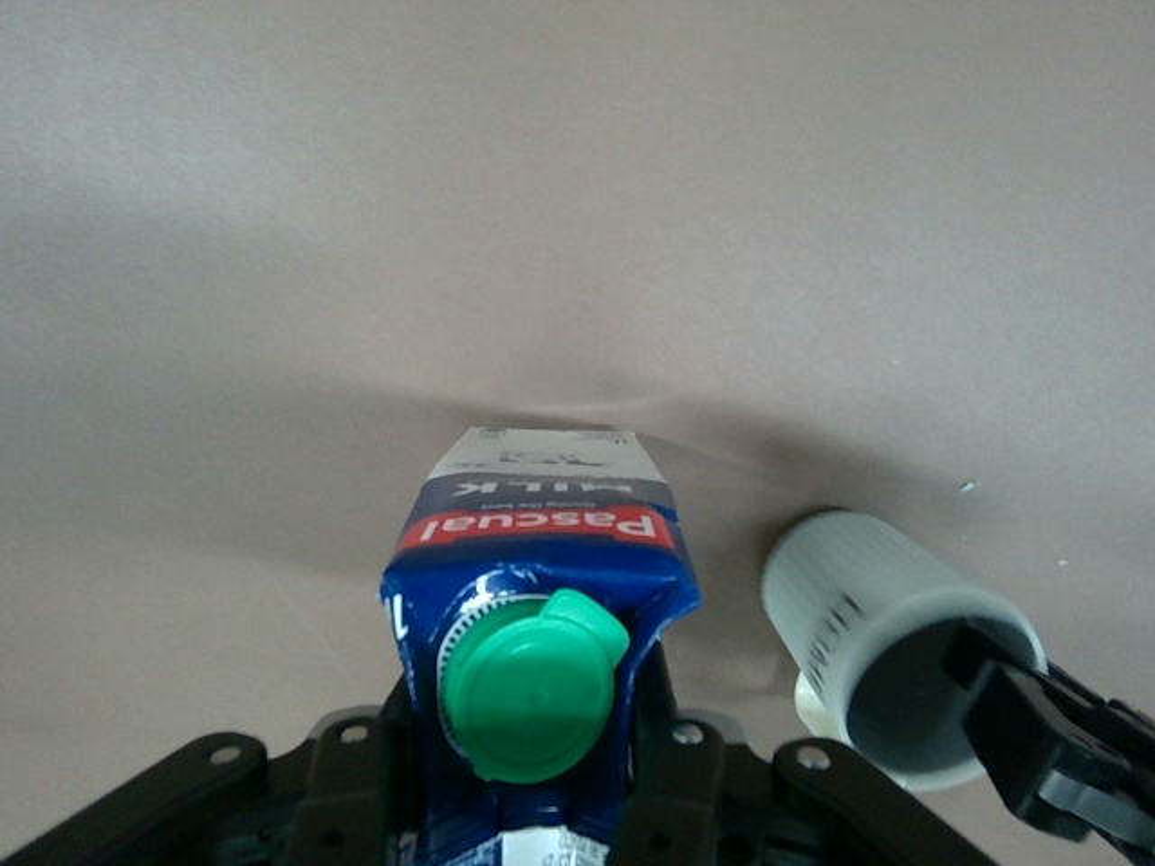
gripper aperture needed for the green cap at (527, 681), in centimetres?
2.9 centimetres
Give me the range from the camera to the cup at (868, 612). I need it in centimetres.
24.4 centimetres
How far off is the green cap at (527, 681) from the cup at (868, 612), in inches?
6.6 inches
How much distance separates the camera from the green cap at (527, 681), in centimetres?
11.8 centimetres
